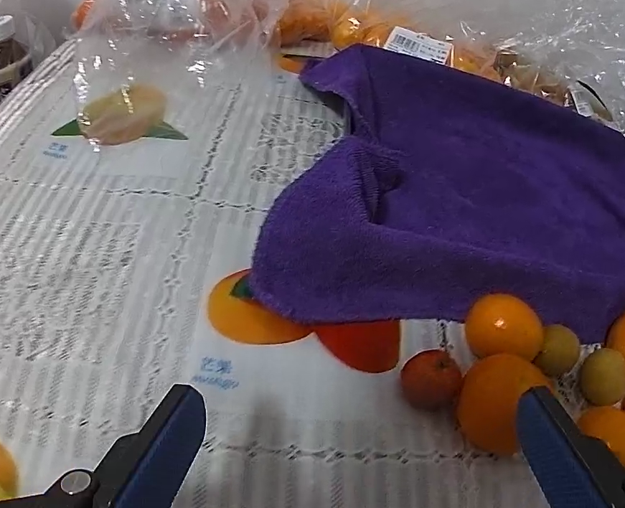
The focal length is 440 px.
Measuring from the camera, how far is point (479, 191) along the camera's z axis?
0.262 m

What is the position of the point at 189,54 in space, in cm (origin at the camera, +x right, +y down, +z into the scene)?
(-8.8, -13.8, 27.8)

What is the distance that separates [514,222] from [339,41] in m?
0.243

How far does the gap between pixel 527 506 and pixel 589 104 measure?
0.374 metres

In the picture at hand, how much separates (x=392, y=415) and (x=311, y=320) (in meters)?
0.051

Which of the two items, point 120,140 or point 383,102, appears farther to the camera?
point 383,102

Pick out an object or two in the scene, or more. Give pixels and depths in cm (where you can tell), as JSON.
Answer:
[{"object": "tablecloth", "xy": [82, 275], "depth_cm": 17.8}, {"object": "small red fruit", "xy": [430, 379], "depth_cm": 15.8}, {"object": "bottle", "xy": [2, 60]}]

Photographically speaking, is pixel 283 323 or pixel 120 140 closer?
pixel 283 323

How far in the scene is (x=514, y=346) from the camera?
168 mm

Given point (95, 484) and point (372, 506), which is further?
point (372, 506)

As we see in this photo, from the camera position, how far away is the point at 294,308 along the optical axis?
179 mm

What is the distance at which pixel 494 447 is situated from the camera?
144mm

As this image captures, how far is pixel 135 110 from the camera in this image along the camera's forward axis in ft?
0.805

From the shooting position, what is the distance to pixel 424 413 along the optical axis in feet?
0.534

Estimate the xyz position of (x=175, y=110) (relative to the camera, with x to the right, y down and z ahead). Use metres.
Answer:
(-0.091, -0.094, 0.270)

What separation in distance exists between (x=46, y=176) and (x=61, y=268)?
71 mm

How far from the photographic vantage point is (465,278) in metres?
0.181

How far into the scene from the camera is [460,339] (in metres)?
0.192
